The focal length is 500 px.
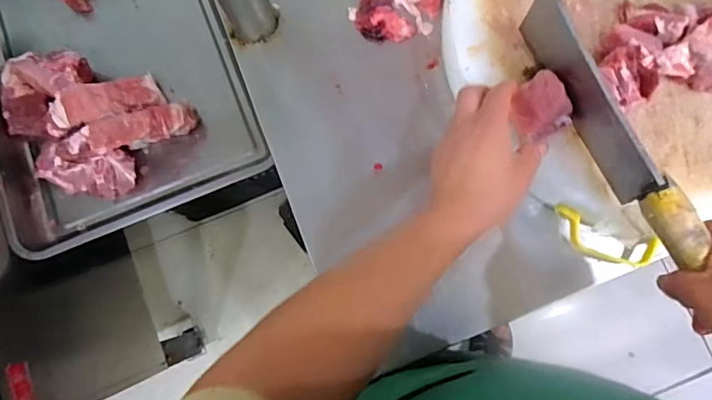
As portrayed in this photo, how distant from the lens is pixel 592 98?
42.5 centimetres

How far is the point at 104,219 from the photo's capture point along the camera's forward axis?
0.751 meters

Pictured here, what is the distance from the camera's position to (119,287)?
0.943 metres

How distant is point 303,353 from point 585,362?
1250 mm

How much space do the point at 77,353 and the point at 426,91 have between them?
0.646 metres

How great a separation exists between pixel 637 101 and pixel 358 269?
1.121 feet

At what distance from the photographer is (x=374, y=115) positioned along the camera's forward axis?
570 millimetres

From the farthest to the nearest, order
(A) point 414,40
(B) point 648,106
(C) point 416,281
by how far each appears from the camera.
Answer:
(A) point 414,40 > (B) point 648,106 > (C) point 416,281

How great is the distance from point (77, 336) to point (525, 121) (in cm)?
72.8

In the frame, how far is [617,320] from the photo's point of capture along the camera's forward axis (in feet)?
4.236

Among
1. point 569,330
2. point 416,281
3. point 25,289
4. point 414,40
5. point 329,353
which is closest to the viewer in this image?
point 329,353

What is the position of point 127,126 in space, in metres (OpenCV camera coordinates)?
(-0.317, -0.103, 0.694)

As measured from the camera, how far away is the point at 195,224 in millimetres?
1338

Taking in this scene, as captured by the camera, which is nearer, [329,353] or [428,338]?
[329,353]

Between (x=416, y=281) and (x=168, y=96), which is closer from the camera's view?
(x=416, y=281)

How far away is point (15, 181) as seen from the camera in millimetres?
719

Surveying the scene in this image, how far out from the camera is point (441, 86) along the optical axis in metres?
0.580

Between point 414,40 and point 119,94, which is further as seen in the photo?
point 119,94

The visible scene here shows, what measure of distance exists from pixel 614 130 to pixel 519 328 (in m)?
1.067

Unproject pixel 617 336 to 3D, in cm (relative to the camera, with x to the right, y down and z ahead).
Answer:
(67.1, 34.8, 129.2)

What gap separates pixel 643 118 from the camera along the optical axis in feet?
1.629

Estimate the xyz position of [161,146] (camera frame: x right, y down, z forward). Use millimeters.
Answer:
(-301, -84, 775)

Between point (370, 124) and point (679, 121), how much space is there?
32.2 cm
